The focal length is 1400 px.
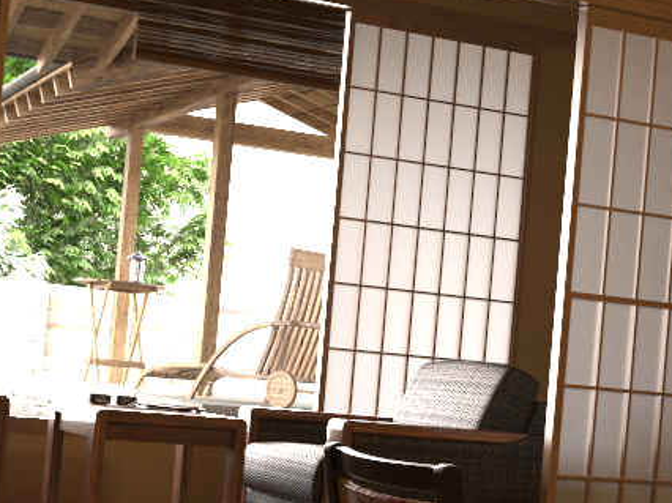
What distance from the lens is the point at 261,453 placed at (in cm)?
511

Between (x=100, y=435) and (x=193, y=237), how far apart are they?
1684cm

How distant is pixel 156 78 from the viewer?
26.7 feet

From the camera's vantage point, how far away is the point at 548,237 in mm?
6660

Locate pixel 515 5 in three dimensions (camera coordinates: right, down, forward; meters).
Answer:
(0.80, -1.11, 6.60)

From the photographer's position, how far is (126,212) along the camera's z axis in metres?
10.5

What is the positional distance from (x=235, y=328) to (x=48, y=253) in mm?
6632

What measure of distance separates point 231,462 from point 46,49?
3.28 m

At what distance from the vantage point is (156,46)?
5.87 metres

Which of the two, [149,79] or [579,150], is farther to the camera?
[149,79]

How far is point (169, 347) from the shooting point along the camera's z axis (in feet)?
40.1

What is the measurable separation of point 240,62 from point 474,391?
183cm

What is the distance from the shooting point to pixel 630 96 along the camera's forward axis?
8.26 metres

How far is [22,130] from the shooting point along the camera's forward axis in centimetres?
980

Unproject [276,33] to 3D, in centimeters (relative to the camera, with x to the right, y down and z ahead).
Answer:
(-26, -94, 613)

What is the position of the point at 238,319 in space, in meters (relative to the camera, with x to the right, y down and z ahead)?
(-0.87, 0.61, 12.54)

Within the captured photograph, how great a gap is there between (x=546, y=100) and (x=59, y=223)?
13046 millimetres

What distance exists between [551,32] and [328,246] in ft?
4.94

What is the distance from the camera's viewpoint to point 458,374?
5316 millimetres
